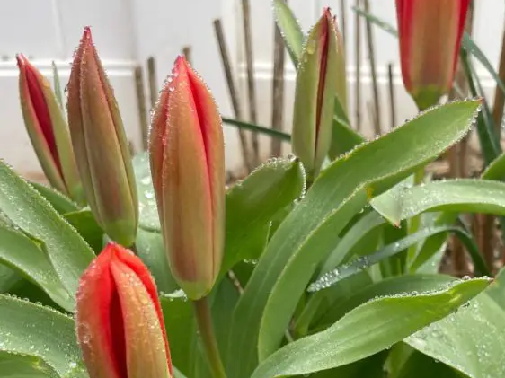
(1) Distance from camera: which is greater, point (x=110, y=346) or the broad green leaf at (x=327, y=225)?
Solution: the broad green leaf at (x=327, y=225)
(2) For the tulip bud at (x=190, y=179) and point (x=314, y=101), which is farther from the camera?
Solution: point (x=314, y=101)
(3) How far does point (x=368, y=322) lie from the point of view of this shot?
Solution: 0.300 metres
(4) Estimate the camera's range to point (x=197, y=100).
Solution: 0.267 metres
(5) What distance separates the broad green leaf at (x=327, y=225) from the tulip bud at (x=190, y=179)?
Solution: 0.062 metres
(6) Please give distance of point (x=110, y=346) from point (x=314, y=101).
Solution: 0.122 metres
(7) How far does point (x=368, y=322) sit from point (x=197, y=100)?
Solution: 0.072 metres
